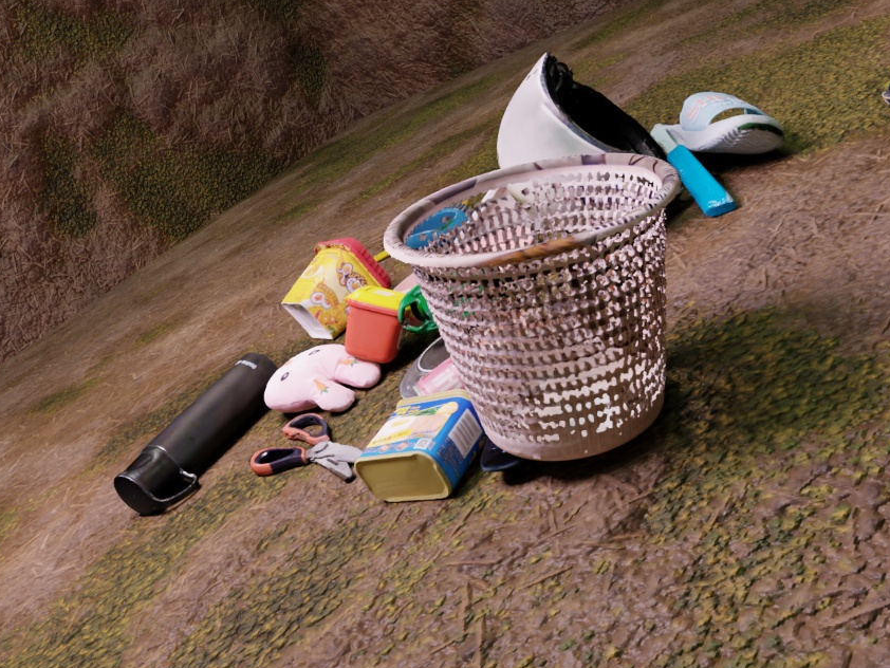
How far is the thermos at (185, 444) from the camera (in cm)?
118.9
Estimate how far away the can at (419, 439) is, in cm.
85.7
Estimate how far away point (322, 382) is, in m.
1.143
